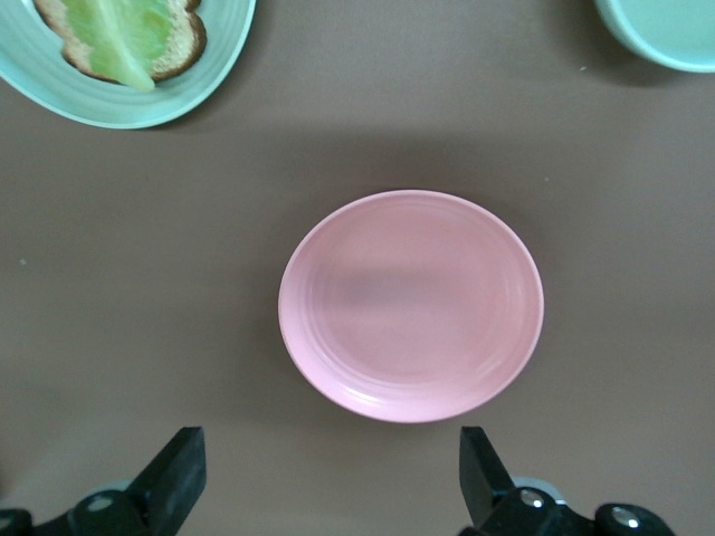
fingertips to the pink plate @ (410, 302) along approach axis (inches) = 7.4
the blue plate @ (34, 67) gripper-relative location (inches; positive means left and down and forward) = [8.1, -7.3, 5.3]
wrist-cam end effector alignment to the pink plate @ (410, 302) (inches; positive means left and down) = [-2.0, -0.9]
